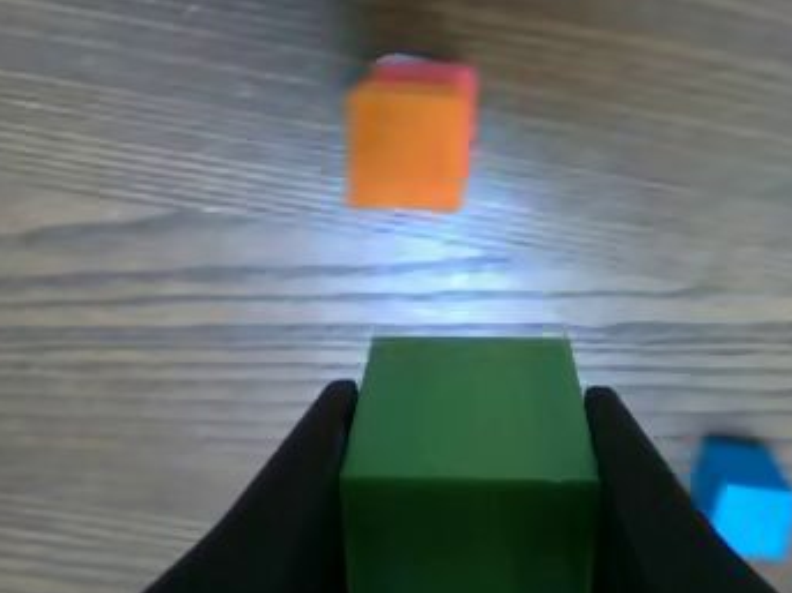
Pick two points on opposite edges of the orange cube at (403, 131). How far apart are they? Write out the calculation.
Real size ~ 3.2 cm
Edges: (344, 130), (473, 134)
Apparent size = sqrt((473 - 344)**2 + (134 - 130)**2) = 129 px
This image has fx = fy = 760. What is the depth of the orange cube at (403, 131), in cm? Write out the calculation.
Distance = focal length * real size / apparent size = 760 * 3.2 / 129 = 18.9 cm
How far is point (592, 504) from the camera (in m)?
0.078
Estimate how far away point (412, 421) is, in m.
0.084
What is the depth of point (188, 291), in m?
0.259
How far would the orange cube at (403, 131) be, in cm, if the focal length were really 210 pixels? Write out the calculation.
Distance = focal length * real size / apparent size = 210 * 3.2 / 129 = 5.2 cm
